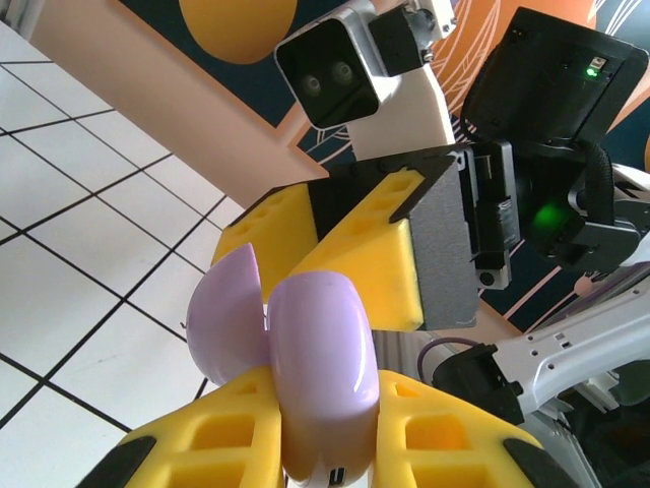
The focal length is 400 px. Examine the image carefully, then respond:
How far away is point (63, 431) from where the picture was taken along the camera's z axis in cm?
25.7

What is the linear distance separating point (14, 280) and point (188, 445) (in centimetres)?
32.5

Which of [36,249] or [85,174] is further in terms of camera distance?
[85,174]

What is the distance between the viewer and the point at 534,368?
1.273 feet

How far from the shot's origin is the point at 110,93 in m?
0.64

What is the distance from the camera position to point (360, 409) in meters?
0.07

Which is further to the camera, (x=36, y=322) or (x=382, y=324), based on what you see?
(x=36, y=322)

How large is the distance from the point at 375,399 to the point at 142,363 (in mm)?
308

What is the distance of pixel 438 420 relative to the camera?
0.229ft

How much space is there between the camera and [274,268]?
165mm

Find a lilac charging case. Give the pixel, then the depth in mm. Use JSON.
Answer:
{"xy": [323, 356], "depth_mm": 71}

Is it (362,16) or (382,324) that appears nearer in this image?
(382,324)

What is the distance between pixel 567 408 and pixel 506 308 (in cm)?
33.8

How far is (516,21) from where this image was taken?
19.0 centimetres

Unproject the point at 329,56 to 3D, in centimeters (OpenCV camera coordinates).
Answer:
(0.3, -7.6, 16.0)

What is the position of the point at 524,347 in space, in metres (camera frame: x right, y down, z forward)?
(0.204, 0.102, 0.404)

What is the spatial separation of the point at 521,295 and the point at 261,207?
68.3 centimetres

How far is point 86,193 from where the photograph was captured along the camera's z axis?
1.384 feet
